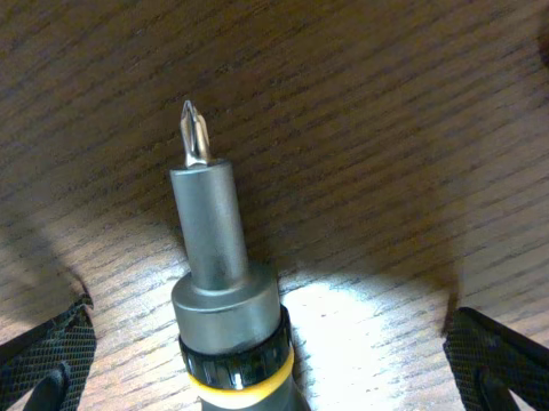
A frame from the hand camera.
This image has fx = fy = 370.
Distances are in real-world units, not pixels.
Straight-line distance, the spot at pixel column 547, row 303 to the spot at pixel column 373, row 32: 3 inches.
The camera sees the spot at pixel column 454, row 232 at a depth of 3 inches.
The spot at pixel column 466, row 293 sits 4 inches from the camera.
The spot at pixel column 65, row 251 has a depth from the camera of 3 inches.
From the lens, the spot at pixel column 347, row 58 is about 3 inches away.
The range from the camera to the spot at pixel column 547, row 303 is 4 inches.
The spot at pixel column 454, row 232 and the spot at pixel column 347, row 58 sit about 2 inches from each other.
